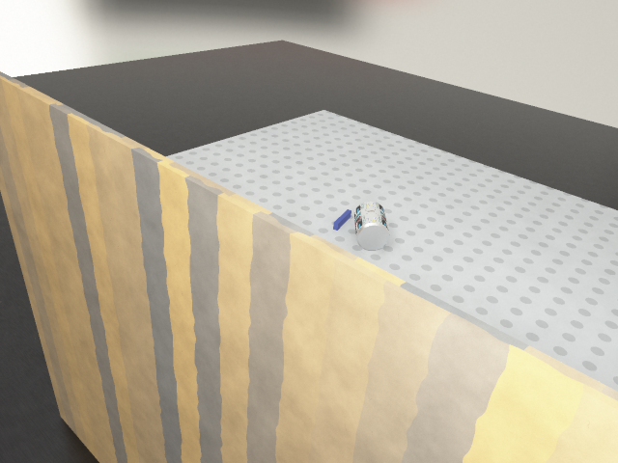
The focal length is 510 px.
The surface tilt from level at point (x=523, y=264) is 0°.
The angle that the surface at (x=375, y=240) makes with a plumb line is 0°.
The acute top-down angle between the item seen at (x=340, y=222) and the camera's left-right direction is 62°.
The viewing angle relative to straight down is 59°.
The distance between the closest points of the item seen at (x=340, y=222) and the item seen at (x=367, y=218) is 2.5 cm.
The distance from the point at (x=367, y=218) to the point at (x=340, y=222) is 10.0 cm.
